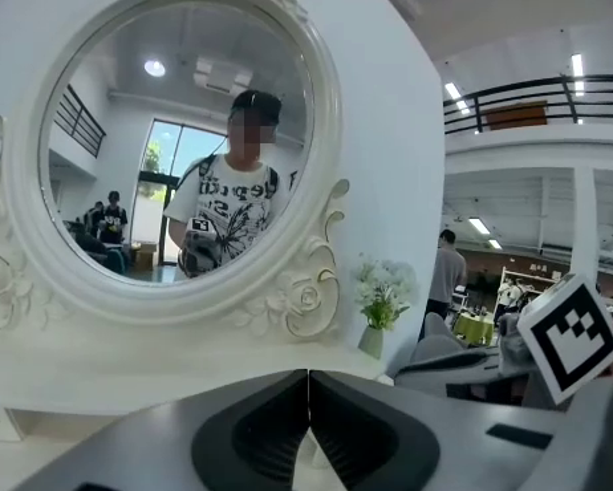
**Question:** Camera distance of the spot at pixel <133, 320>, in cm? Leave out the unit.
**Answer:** 21.0

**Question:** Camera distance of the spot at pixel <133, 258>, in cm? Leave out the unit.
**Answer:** 23.3

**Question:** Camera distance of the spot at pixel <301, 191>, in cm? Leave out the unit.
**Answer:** 33.4

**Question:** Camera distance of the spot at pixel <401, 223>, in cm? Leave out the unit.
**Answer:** 55.5

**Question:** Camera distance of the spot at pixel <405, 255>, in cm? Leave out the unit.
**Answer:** 58.4

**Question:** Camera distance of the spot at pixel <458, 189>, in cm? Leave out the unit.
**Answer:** 263.4

